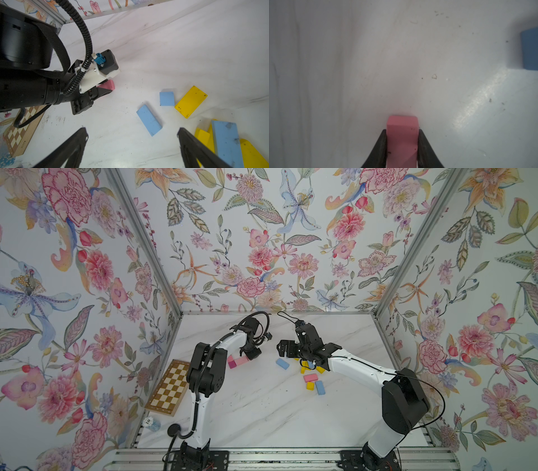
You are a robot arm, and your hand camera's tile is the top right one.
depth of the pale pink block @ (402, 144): 3 inches
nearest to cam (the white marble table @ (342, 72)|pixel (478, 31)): Pixel (478, 31)
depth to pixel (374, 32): 3 inches
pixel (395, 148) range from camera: 3 inches
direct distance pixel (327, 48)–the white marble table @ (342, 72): 1 inch
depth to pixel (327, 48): 4 inches
